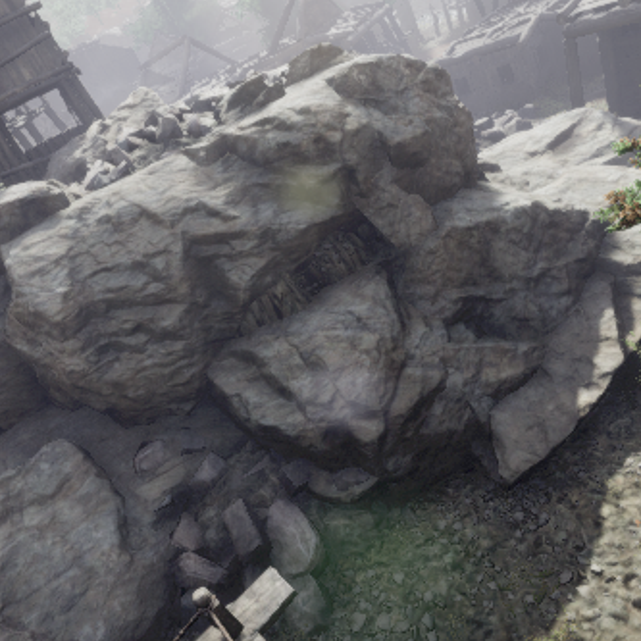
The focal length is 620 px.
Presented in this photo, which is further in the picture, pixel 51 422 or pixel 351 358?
pixel 51 422

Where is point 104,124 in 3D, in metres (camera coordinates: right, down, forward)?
(-6.35, -5.86, 17.83)

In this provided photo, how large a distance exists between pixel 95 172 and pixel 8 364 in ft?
15.4

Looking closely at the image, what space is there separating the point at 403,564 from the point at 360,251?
233 inches

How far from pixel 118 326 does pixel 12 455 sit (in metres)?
3.79

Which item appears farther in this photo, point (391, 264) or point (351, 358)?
point (391, 264)

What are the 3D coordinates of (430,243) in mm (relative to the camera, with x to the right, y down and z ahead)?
(2200, -1589, 12219)

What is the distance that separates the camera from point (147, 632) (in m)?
10.6

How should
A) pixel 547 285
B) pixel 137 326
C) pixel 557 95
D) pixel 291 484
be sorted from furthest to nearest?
pixel 557 95 > pixel 547 285 > pixel 137 326 > pixel 291 484

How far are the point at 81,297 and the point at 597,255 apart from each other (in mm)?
10346

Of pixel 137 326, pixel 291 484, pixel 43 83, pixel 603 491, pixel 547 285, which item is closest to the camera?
pixel 603 491

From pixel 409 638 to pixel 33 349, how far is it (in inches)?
336

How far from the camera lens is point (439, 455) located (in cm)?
1114

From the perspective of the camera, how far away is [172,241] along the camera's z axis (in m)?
11.6

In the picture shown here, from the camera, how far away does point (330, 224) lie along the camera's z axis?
12.2 m

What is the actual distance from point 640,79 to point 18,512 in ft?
74.8

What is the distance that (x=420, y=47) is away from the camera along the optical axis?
50486mm

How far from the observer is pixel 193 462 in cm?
1208

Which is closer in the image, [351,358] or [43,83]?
[351,358]

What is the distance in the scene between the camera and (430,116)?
13153 mm

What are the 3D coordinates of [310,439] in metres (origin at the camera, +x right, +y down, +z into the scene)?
(-0.16, 1.99, 10.73)

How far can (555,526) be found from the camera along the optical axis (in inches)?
378

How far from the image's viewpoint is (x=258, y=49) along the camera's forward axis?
2498 inches
